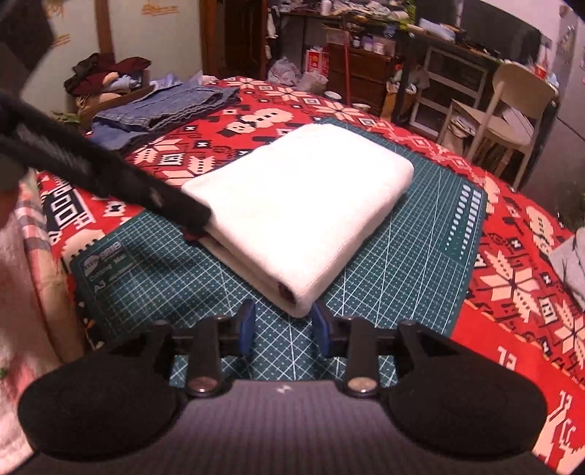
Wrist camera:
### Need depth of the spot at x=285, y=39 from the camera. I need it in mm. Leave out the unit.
2083

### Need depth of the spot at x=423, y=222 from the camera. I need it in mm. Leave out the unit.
273

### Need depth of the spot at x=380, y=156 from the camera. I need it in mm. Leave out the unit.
270

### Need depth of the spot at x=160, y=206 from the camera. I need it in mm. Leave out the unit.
141

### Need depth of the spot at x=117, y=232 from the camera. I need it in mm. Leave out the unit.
244

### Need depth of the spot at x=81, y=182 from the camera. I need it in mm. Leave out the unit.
90

